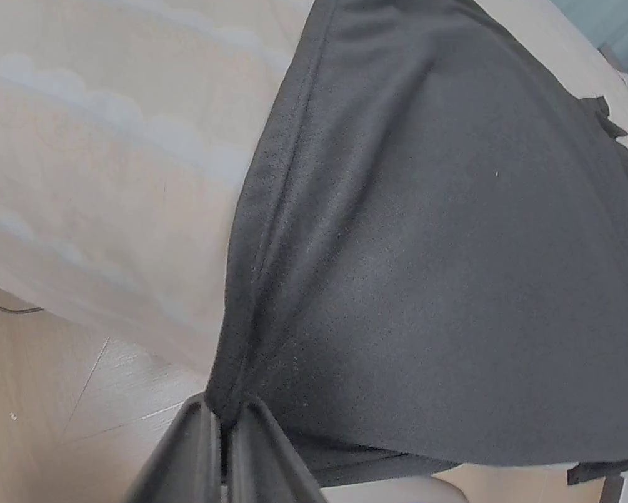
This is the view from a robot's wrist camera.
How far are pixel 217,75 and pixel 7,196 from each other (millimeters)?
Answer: 114 mm
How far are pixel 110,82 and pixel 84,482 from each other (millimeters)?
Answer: 554 mm
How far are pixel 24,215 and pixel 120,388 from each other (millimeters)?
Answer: 418 mm
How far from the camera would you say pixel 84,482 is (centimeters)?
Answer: 35.1 cm
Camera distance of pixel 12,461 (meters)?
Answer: 0.303 m
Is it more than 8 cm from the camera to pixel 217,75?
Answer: yes
